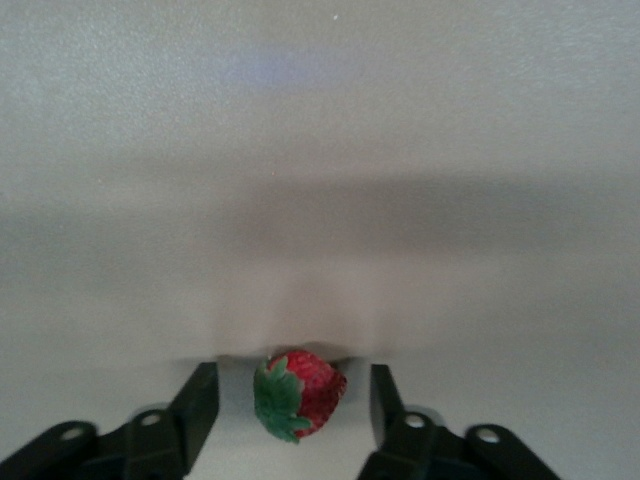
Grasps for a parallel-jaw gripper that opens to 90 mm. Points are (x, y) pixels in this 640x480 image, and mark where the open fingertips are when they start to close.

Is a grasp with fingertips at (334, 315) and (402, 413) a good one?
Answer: No

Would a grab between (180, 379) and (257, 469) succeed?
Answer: No

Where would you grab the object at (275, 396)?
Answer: [[272, 332], [323, 430]]

